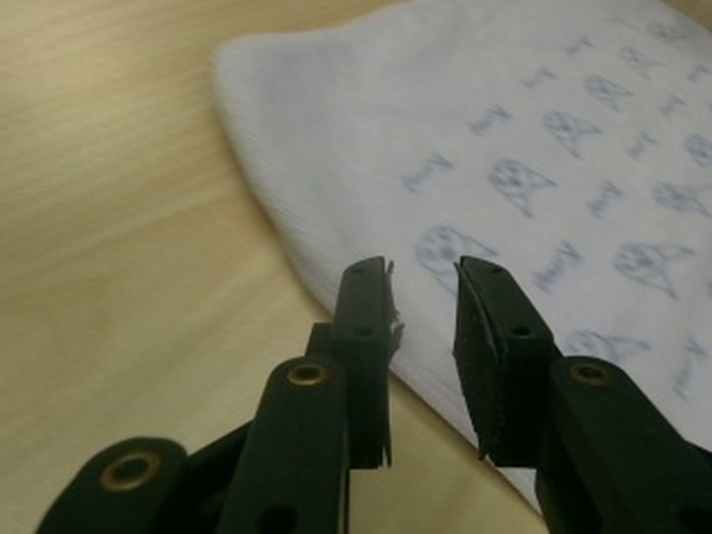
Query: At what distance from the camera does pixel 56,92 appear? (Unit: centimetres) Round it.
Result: 18 centimetres.
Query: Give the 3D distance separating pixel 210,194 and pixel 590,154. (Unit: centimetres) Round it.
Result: 17 centimetres.
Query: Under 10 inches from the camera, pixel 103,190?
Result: Yes.
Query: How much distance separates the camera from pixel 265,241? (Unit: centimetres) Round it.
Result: 17 centimetres.
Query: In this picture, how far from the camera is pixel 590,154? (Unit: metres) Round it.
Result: 0.22 metres.
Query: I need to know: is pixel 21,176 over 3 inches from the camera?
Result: Yes.
